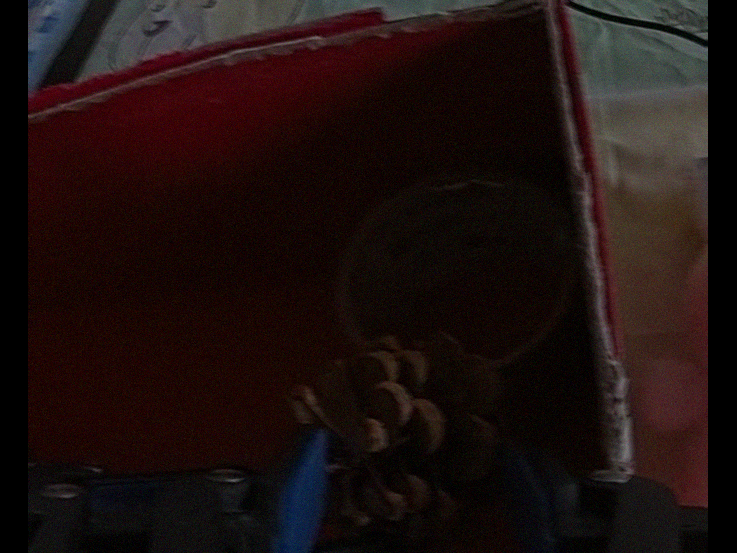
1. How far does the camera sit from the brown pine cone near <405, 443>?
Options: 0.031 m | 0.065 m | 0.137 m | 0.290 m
0.137 m
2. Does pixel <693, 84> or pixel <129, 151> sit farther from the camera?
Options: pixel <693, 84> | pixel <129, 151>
pixel <693, 84>
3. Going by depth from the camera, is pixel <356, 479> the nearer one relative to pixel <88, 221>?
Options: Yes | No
Yes
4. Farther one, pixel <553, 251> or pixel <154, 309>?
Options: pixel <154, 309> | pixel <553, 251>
pixel <154, 309>
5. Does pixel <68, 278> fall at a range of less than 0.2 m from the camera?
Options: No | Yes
No
